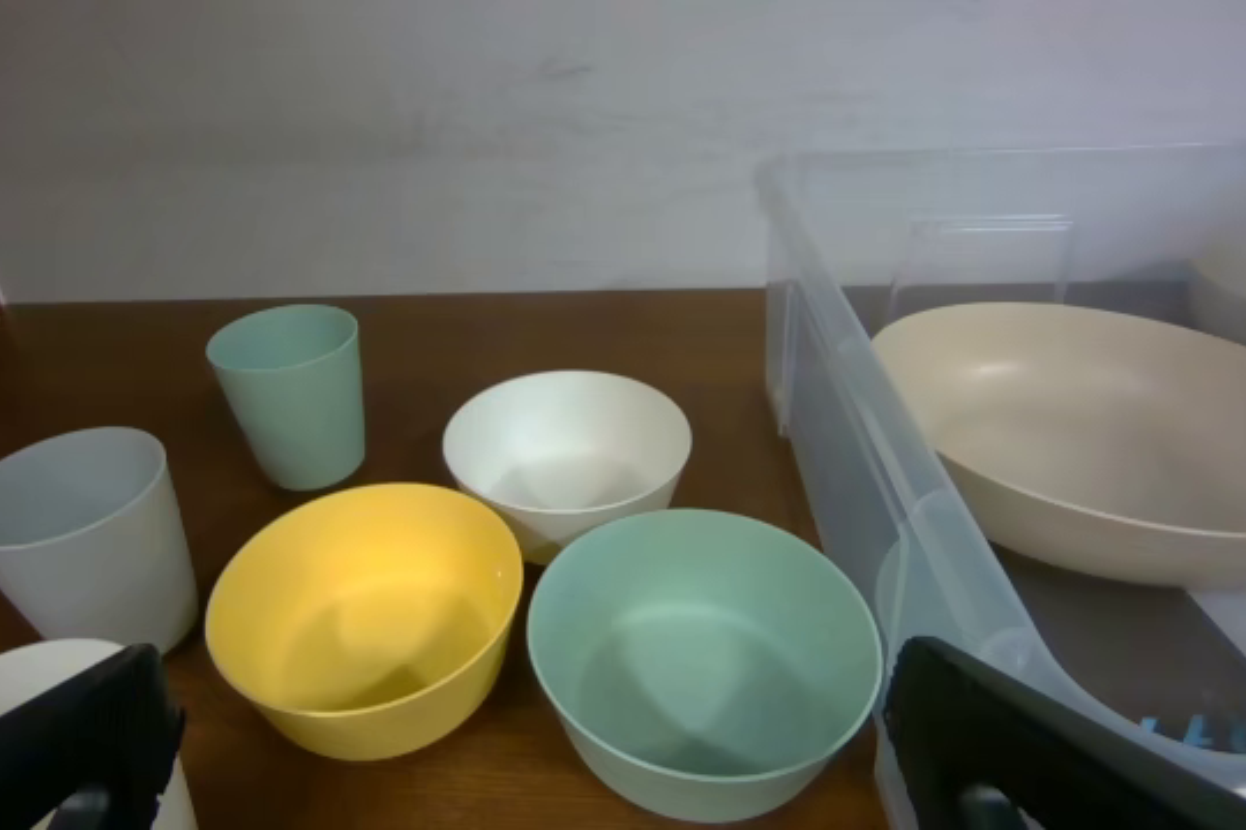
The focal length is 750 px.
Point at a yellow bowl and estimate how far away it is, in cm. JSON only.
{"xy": [365, 609], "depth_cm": 31.1}
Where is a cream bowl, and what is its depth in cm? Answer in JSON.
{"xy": [1092, 439], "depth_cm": 40.8}
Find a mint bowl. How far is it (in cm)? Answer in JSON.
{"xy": [704, 658], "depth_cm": 30.1}
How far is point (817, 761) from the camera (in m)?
0.21
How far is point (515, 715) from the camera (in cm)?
28.7
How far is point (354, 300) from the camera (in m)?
0.64
